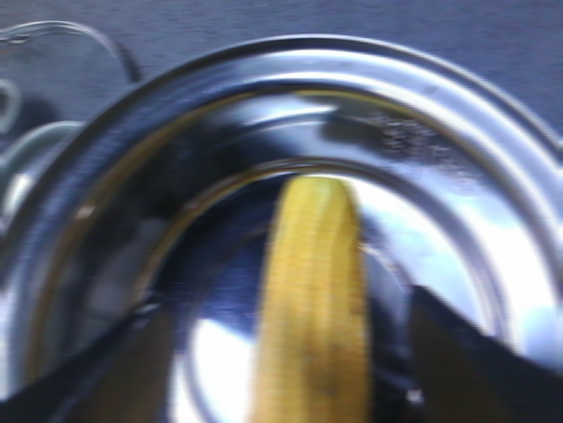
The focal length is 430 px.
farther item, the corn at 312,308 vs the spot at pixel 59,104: the spot at pixel 59,104
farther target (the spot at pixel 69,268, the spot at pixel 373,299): the spot at pixel 373,299
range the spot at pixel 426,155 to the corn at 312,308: 8 centimeters
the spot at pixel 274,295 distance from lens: 18 centimeters
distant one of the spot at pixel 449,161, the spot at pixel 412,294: the spot at pixel 449,161
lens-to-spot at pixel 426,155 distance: 19 centimeters
